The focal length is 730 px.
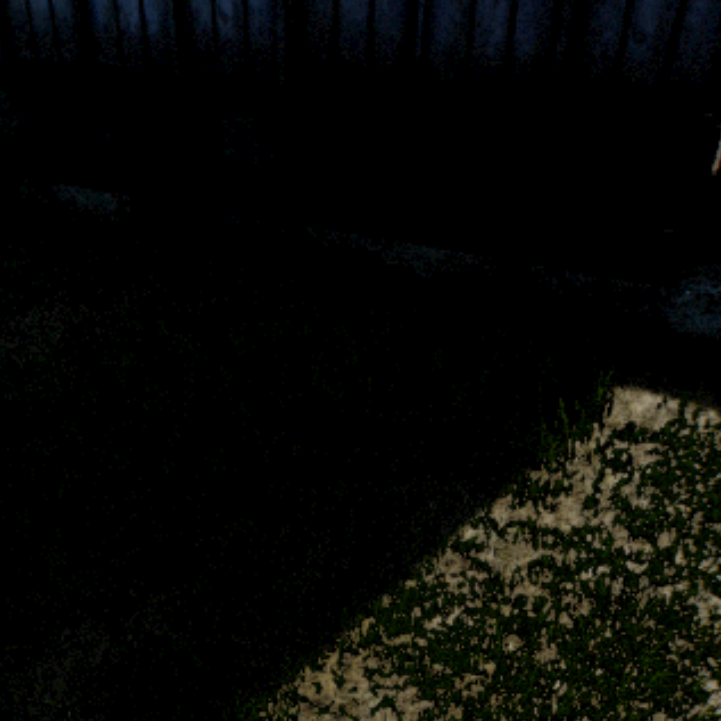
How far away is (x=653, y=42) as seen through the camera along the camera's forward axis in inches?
262

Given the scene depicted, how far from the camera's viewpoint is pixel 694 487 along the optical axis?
6.08 meters

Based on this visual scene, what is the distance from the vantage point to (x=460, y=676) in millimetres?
5032

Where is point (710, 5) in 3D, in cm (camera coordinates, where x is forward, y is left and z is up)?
(639, -287, 290)

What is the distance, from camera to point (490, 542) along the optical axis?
5952 mm

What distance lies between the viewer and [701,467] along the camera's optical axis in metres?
6.35

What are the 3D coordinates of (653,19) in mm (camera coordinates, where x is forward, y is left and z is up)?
(6594, -2492, 2888)

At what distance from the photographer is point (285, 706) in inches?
195

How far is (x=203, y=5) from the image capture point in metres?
8.32

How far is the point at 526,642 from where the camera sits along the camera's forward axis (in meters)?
5.13

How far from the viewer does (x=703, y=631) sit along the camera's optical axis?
17.0 ft
